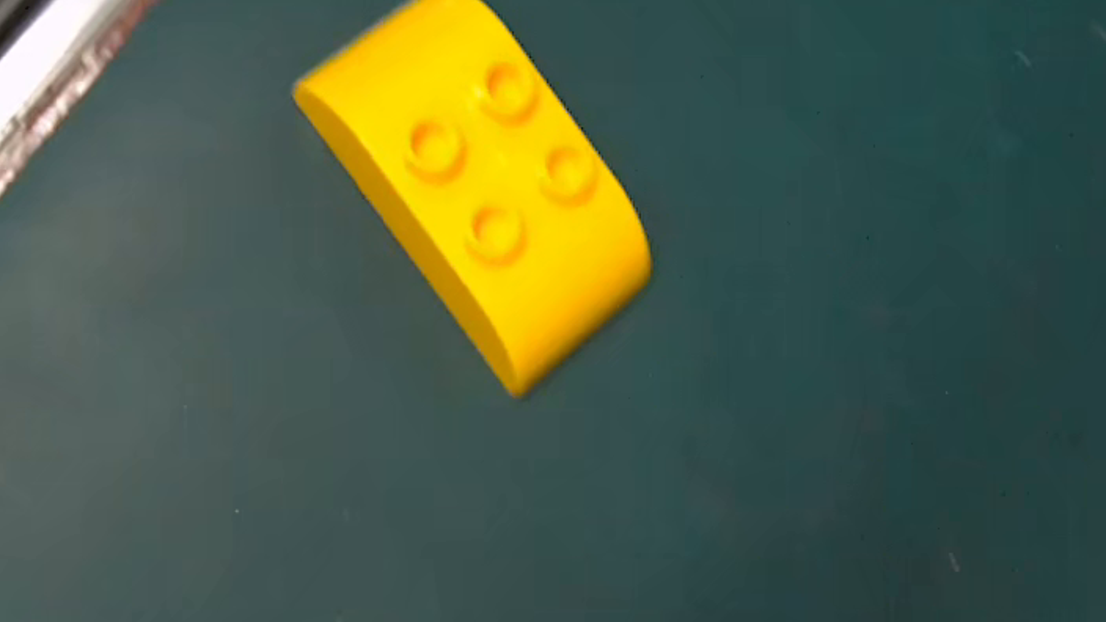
In reality, the yellow plastic brick is 3.7 centimeters wide.
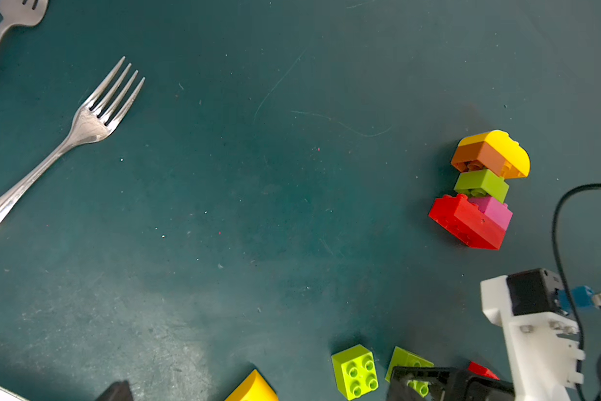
In reality, the lime green brick @ (x=353, y=363) is 3.5 centimeters wide.
